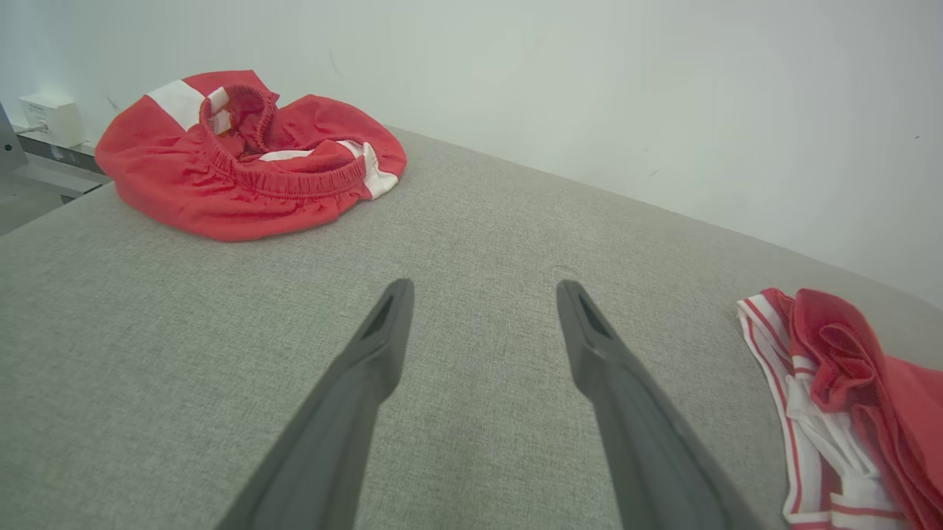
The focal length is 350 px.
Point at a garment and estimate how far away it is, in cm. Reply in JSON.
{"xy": [237, 168], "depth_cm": 23.0}
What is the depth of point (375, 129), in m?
0.342
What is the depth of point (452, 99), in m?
0.590
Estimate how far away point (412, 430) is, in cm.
16.8
